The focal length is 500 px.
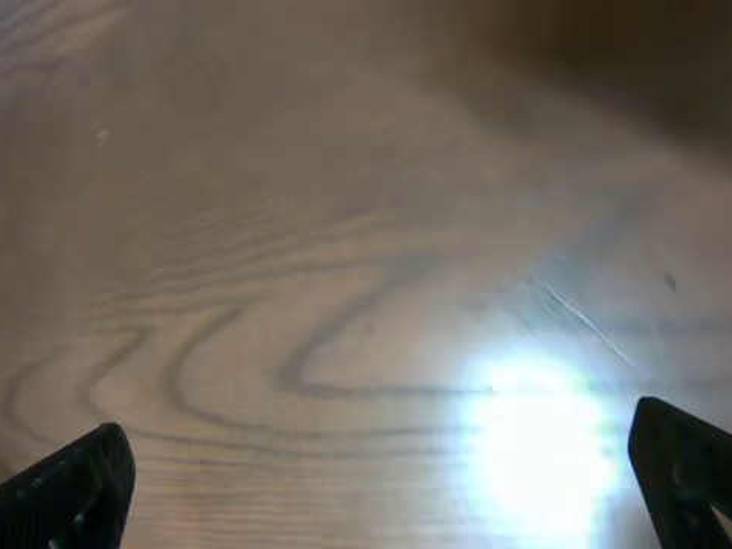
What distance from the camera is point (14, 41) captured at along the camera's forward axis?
33.1 centimetres

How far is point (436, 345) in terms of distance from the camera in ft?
0.740

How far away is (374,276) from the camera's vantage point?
0.770ft

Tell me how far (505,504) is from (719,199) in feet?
0.498

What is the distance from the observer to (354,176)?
9.11 inches

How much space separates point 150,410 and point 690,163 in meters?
0.324

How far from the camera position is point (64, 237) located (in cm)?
33.8

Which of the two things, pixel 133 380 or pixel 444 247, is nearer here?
pixel 444 247

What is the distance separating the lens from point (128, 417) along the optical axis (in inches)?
13.21

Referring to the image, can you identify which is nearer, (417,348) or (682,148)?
(682,148)

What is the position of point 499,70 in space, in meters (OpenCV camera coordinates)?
(0.053, -0.081, 0.196)

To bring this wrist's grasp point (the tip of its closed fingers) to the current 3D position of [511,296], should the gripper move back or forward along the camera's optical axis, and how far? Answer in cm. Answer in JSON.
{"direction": "forward", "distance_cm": 11.2}

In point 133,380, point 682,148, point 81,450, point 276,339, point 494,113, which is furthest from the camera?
point 133,380

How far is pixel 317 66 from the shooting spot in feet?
0.759

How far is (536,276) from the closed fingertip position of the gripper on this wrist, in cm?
13.1

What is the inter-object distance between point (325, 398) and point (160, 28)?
0.726 feet

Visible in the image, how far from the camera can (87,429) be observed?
14.18 inches

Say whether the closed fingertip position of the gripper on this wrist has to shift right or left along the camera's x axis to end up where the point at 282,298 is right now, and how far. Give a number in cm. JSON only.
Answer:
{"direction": "left", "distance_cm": 4.3}

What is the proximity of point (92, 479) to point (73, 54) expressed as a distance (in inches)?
12.40

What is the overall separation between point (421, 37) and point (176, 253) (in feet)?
0.597

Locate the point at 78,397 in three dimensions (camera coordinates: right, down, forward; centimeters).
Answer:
(-21.0, 9.0, 35.9)

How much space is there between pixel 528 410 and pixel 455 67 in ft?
0.484

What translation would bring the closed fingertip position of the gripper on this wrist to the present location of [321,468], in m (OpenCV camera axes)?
(-0.024, 0.070, 0.172)

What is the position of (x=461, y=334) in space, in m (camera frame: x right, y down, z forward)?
(0.042, 0.027, 0.220)

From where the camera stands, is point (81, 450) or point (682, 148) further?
point (682, 148)

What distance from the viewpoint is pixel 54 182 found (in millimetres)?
334

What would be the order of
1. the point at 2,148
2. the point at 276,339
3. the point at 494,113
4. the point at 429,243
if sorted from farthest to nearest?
1. the point at 2,148
2. the point at 276,339
3. the point at 429,243
4. the point at 494,113
